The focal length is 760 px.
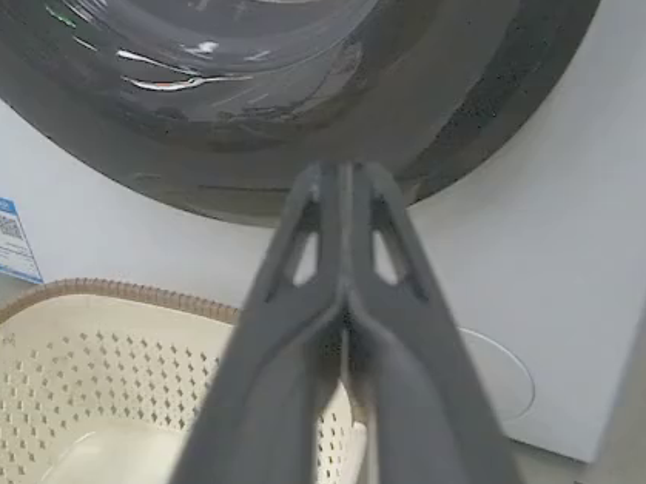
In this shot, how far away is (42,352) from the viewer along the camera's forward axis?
0.619 m

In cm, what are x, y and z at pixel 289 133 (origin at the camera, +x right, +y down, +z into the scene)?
(-2.1, -6.6, 45.3)

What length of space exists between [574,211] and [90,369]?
0.413 metres

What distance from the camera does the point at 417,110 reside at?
0.402 m

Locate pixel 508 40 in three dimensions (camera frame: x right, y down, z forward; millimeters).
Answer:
(88, -96, 353)

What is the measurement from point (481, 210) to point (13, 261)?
499mm

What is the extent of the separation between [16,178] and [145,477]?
28.0 cm

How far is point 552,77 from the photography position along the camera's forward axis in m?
0.351

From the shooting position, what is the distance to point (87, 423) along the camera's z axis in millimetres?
672

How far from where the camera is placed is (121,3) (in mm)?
522

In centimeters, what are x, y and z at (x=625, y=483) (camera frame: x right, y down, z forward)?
(24.5, 19.5, 63.9)

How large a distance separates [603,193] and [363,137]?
146 mm

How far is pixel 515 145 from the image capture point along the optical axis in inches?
17.52

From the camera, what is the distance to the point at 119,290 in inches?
23.39

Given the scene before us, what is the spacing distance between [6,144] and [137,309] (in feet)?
0.625

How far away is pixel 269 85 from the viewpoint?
0.461 metres

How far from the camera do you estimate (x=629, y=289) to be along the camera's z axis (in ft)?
1.584
